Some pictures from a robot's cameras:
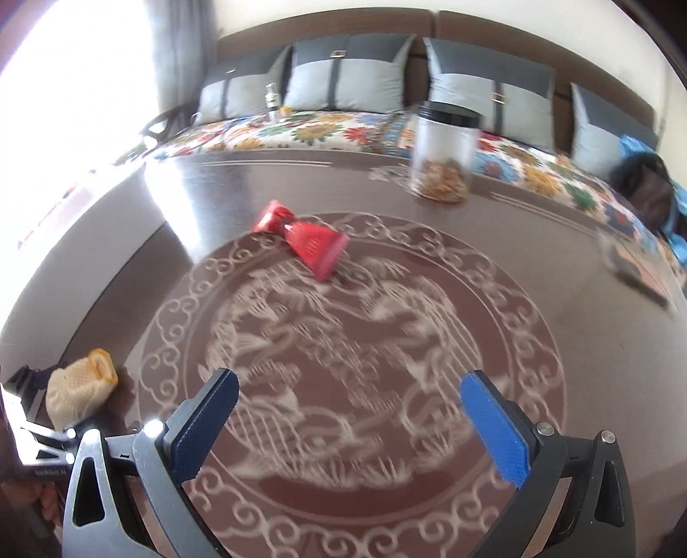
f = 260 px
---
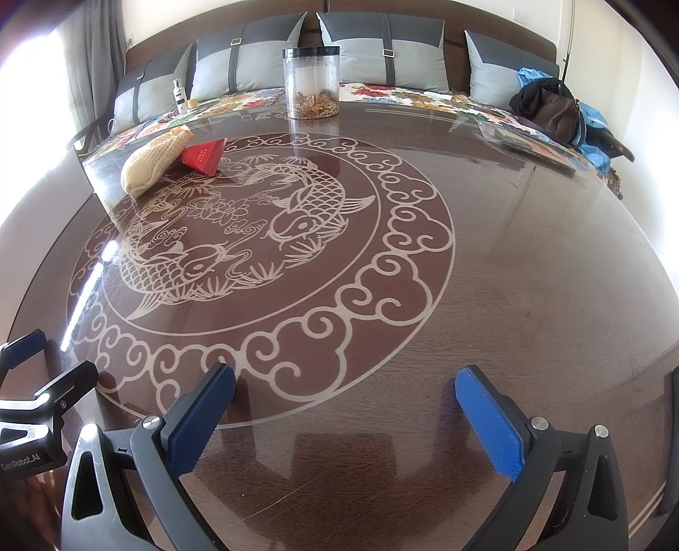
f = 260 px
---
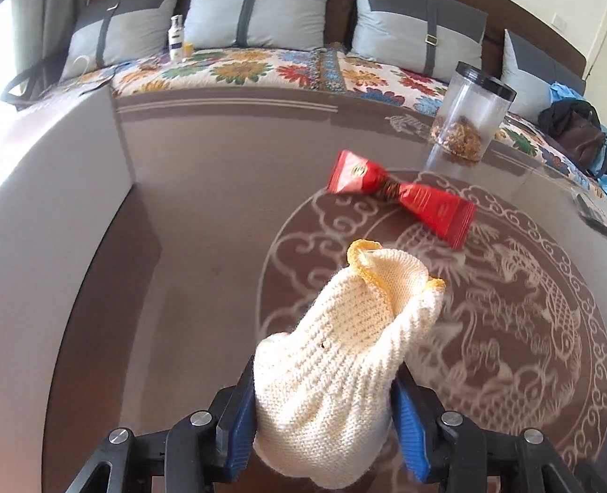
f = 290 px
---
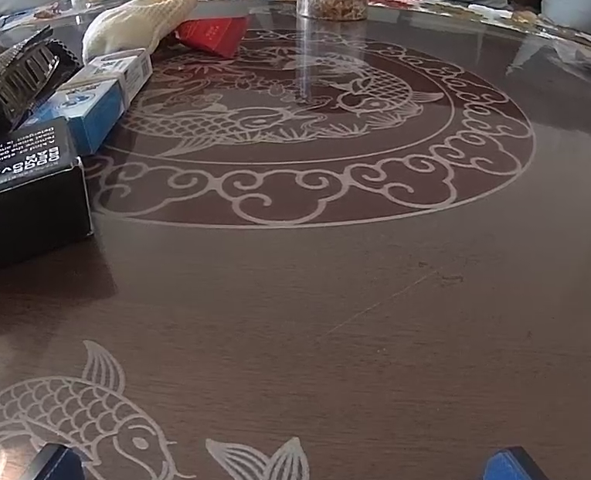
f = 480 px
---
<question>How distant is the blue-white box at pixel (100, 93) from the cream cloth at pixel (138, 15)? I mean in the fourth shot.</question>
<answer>I'd say 5.7 inches.</answer>
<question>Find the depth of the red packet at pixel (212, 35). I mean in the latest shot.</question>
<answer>Somewhere near 14.5 inches.</answer>
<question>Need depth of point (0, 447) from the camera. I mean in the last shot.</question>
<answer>The camera is 4.3 inches from point (0, 447).</answer>
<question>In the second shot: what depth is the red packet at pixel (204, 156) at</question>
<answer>I'd say 8.8 inches.</answer>
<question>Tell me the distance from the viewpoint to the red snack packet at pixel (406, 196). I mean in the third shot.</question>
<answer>Estimated at 8.6 inches.</answer>
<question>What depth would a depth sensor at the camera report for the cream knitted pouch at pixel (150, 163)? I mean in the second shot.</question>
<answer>Somewhere near 7.9 inches.</answer>
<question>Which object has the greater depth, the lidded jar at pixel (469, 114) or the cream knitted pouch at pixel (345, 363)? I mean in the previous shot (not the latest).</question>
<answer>The lidded jar lies farther out.</answer>
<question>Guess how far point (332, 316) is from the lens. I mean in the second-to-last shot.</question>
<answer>Somewhere near 4.1 inches.</answer>
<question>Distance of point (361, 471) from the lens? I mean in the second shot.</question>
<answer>3.5 inches or so.</answer>
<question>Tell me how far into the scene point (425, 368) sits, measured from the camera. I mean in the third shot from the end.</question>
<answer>About 4.6 inches.</answer>
